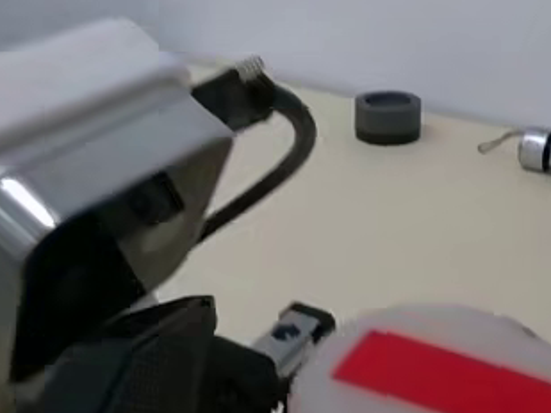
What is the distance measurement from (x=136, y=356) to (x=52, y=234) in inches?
1.35

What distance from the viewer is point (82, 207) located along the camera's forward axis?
10.9 centimetres

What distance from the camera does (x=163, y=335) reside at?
8.7 centimetres

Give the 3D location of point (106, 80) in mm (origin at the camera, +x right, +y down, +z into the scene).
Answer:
(-27, -20, 122)

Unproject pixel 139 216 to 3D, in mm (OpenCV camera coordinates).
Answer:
(-22, 2, 123)

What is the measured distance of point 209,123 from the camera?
13.0 centimetres

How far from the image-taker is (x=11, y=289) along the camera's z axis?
4.30 inches

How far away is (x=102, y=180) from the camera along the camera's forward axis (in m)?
0.112

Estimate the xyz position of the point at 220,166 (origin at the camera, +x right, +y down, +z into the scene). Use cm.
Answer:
(-1.0, -0.7, 13.6)

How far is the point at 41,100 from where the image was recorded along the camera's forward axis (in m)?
0.115

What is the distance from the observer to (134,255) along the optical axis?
0.426 ft

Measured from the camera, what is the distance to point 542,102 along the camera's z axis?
26.22 inches

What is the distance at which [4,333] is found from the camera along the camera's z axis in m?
0.117
